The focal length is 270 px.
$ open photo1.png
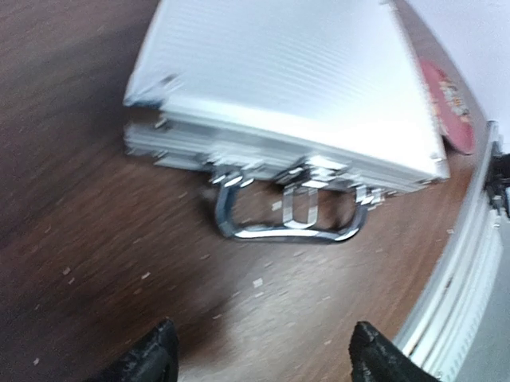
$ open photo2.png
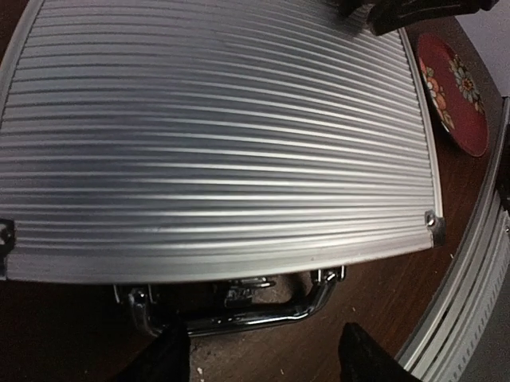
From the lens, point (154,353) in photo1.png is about 71 mm away.
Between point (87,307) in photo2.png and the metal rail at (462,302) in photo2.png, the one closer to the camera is point (87,307) in photo2.png.
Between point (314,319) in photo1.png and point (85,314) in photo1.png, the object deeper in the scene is point (314,319) in photo1.png.
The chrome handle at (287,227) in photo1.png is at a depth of 164 mm.
